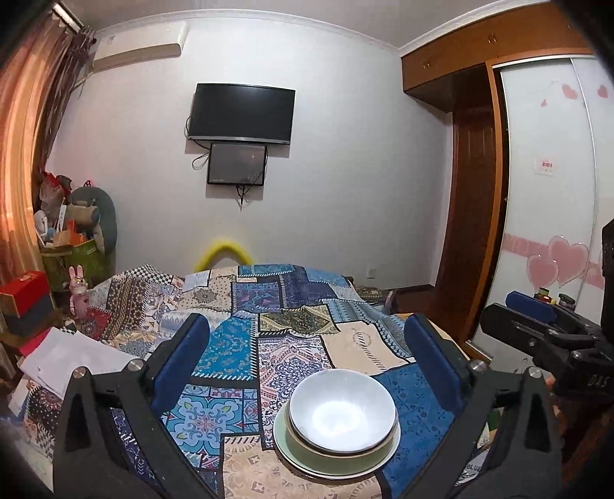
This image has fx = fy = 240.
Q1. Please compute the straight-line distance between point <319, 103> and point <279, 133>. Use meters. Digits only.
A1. 0.44

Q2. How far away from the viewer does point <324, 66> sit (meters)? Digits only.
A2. 1.50

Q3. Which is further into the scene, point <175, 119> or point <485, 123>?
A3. point <485, 123>

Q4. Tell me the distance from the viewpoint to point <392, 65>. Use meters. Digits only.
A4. 1.66

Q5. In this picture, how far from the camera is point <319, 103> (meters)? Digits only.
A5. 1.59

